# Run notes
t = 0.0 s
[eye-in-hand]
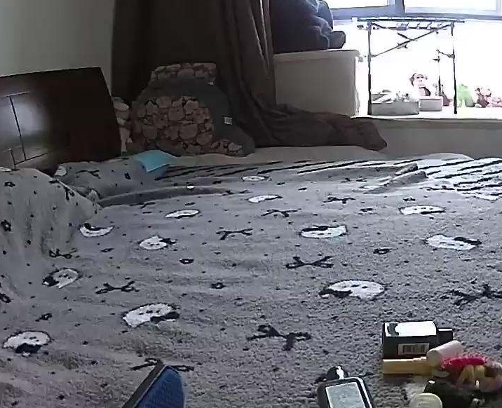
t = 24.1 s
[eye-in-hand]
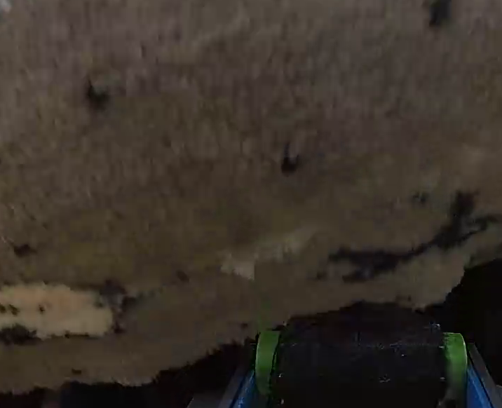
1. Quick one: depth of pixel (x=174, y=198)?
0.5 feet
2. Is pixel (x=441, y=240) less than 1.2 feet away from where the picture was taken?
Yes
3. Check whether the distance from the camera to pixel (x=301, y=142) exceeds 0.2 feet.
Yes
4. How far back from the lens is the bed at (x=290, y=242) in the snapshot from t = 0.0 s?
2.8 feet
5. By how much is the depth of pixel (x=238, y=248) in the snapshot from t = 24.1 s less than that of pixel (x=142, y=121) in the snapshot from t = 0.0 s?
5.7 feet
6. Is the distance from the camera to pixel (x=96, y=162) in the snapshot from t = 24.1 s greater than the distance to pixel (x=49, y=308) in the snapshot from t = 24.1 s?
No
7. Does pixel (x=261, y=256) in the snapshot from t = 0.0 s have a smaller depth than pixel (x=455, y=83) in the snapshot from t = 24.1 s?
No
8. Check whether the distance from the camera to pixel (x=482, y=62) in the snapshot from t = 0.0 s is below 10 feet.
Yes
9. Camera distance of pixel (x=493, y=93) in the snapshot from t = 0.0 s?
7.3 feet
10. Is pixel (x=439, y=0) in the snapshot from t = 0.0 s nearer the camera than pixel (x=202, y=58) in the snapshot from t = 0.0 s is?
No
